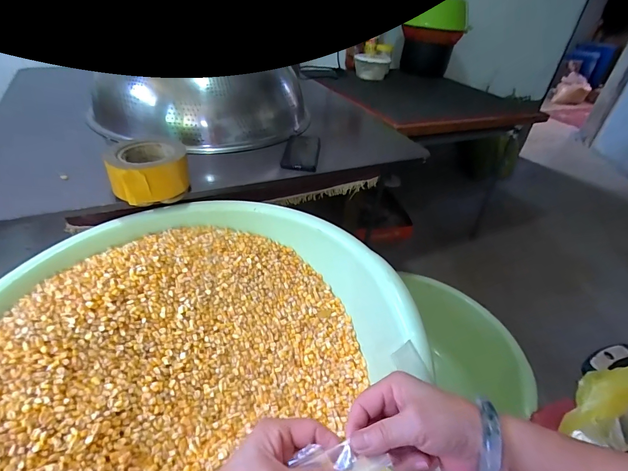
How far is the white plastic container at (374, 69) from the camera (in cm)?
151.4
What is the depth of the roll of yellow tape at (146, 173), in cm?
60.7
